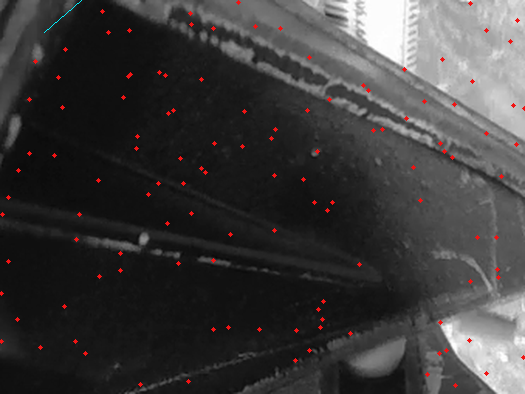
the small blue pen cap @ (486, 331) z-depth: 33.7 centimeters
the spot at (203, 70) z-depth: 7.2 centimeters
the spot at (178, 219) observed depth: 8.0 centimeters
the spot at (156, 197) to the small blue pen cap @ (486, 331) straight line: 29.8 centimeters
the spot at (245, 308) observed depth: 8.8 centimeters
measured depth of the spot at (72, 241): 8.1 centimeters
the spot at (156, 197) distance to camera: 7.9 centimeters
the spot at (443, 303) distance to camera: 9.2 centimeters
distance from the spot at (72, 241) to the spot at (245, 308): 2.2 centimeters
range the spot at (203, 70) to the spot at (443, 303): 4.7 centimeters
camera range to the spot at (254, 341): 9.1 centimeters
